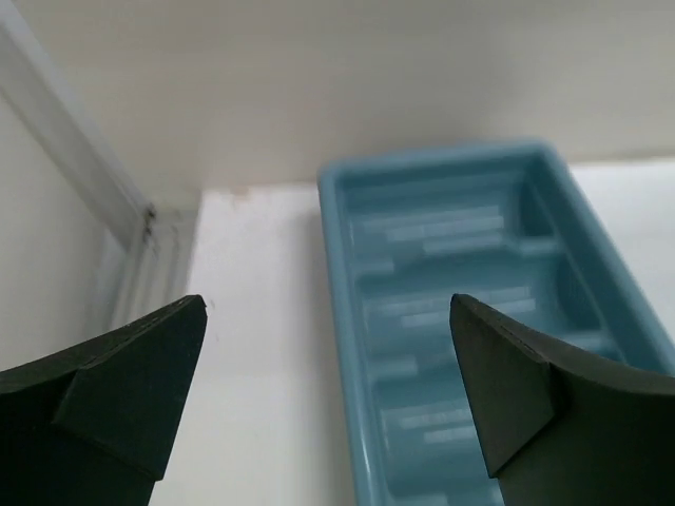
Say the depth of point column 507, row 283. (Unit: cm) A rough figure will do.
50 cm

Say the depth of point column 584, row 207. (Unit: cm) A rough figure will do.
46 cm

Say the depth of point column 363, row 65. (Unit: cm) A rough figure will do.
47 cm

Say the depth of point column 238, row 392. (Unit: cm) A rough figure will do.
45 cm

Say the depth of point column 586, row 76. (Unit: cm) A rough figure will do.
51 cm

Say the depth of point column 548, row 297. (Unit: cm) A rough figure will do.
48 cm

